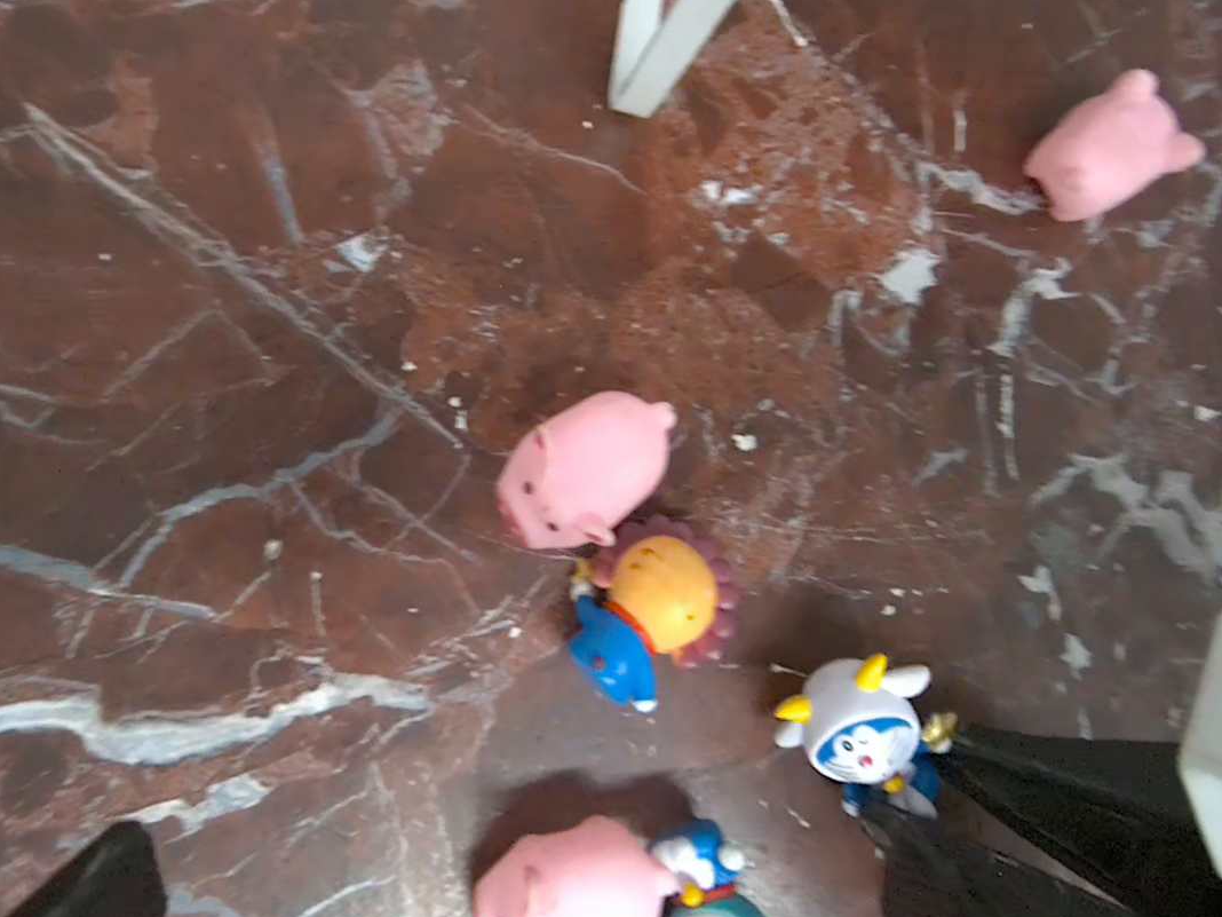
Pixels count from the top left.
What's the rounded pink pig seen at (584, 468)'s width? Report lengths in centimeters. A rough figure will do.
3 cm
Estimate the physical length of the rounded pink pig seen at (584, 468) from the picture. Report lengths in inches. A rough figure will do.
2 in
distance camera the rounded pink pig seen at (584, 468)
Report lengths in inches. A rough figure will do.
8 in
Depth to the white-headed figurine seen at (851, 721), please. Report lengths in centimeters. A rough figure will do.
20 cm
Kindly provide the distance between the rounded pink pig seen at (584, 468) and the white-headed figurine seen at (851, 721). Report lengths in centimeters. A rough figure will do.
9 cm
